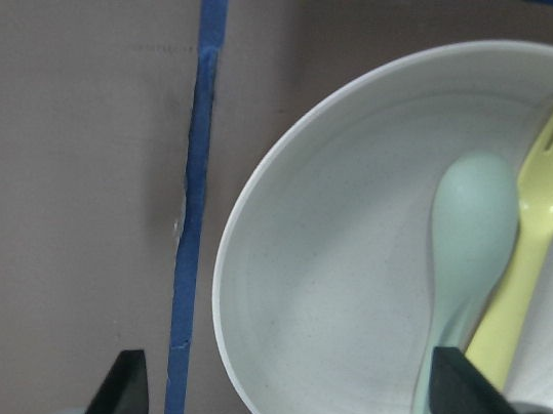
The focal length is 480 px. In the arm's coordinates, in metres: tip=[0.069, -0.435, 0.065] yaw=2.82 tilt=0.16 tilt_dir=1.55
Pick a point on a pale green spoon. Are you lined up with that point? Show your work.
Pale green spoon: at (476, 204)
Spot straight below the gripper: (274, 277)
Offset right in the picture ≈ 0.081 m
Offset up in the picture ≈ 0.038 m
Picture right, in the arm's axes = (cos(yaw), sin(yaw)) = (cos(2.82), sin(2.82)) = (-0.949, 0.316)
Picture up, in the arm's axes = (-sin(yaw), cos(yaw)) = (-0.316, -0.949)
Move = offset right · picture right + offset up · picture up = 0.081 · (-0.949, 0.316) + 0.038 · (-0.316, -0.949) = (-0.089, -0.010) m
Goal = tip + move = (0.069, -0.435) + (-0.089, -0.010) = (-0.020, -0.445) m
Length of the move = √((-0.089)² + (-0.010)²) = 0.090 m
Lined up (within 0.02 m)? 0.090 ≥ 0.02, so no
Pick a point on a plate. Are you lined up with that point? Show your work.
Plate: at (323, 276)
Spot straight below the gripper: (274, 277)
Offset right in the picture ≈ 0.022 m
Offset up in the picture ≈ 0.000 m
Picture right, in the arm's axes = (cos(yaw), sin(yaw)) = (cos(2.82), sin(2.82)) = (-0.949, 0.316)
Picture up, in the arm's axes = (-sin(yaw), cos(yaw)) = (-0.316, -0.949)
Move = offset right · picture right + offset up · picture up = 0.022 · (-0.949, 0.316) + 0.000 · (-0.316, -0.949) = (-0.021, 0.007) m
Goal = tip + move = (0.069, -0.435) + (-0.021, 0.007) = (0.048, -0.428) m
Length of the move = √((-0.021)² + 0.007²) = 0.022 m
Lined up (within 0.02 m)? 0.022 ≥ 0.02, so no
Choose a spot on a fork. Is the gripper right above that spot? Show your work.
Fork: at (547, 171)
Spot straight below the gripper: (274, 277)
Offset right in the picture ≈ 0.110 m
Offset up in the picture ≈ 0.049 m
Picture right, in the arm's axes = (cos(yaw), sin(yaw)) = (cos(2.82), sin(2.82)) = (-0.949, 0.316)
Picture up, in the arm's axes = (-sin(yaw), cos(yaw)) = (-0.316, -0.949)
Move = offset right · picture right + offset up · picture up = 0.110 · (-0.949, 0.316) + 0.049 · (-0.316, -0.949) = (-0.120, -0.012) m
Goal = tip + move = (0.069, -0.435) + (-0.120, -0.012) = (-0.051, -0.447) m
Length of the move = √((-0.120)² + (-0.012)²) = 0.121 m
Lined up (within 0.02 m)? 0.121 ≥ 0.02, so no
